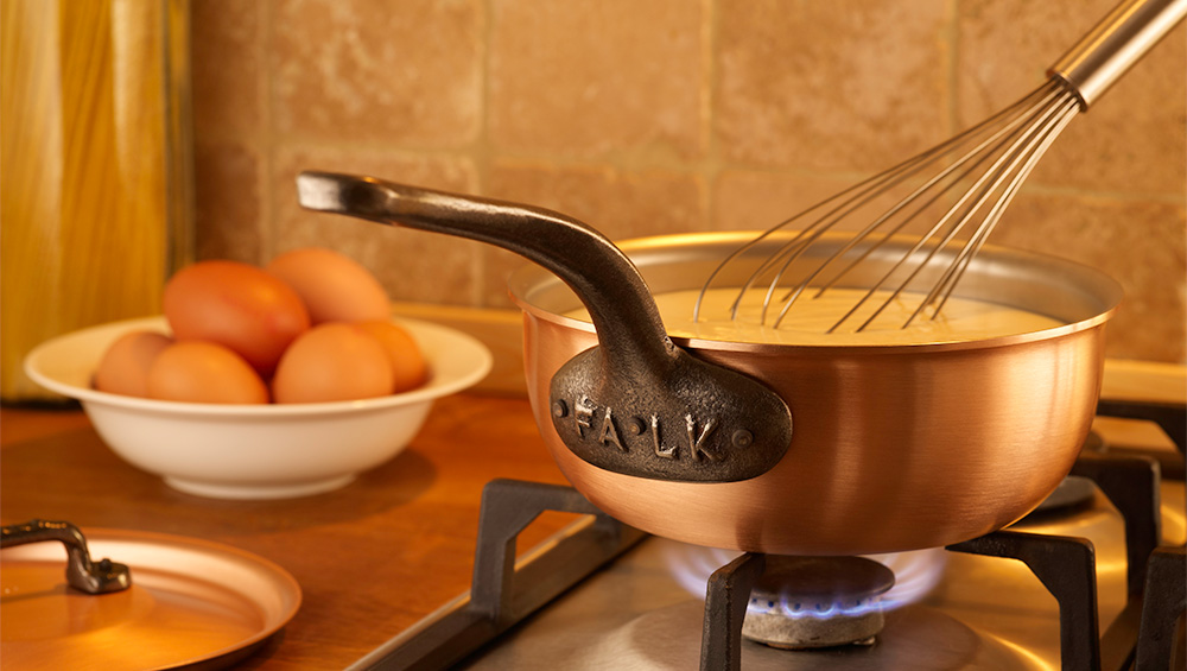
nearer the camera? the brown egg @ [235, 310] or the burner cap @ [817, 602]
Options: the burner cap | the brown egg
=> the burner cap
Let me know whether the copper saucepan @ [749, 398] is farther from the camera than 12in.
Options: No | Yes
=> Yes
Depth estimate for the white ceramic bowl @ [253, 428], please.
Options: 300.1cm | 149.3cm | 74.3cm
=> 74.3cm
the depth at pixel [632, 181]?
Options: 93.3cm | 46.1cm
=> 93.3cm
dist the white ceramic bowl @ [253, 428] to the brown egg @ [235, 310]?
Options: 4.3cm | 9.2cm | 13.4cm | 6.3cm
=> 6.3cm
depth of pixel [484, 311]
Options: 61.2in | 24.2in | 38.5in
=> 38.5in
